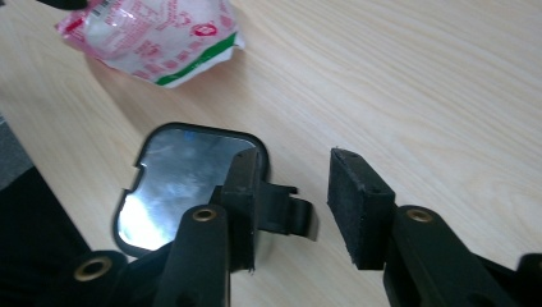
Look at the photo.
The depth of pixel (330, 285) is 0.197m.
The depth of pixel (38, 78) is 0.300m.
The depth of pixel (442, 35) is 0.266m.
